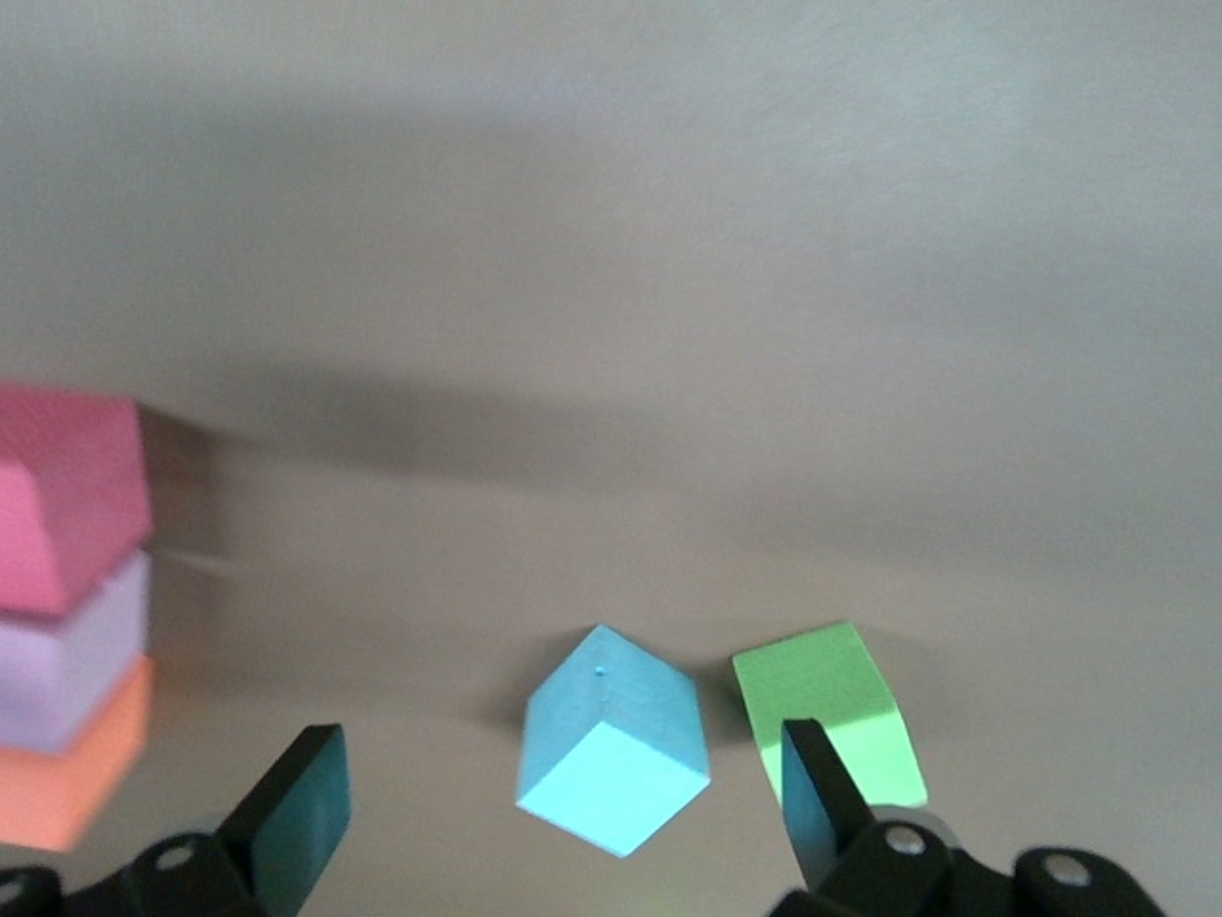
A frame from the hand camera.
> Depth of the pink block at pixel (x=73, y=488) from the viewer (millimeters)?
About 257 mm.
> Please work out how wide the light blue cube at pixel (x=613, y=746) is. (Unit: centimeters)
About 8.9 cm.
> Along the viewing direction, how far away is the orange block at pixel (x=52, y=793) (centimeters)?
About 29.1 cm.
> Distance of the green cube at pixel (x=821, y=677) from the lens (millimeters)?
About 322 mm.
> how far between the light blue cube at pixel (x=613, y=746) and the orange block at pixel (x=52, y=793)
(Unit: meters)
About 0.223 m.
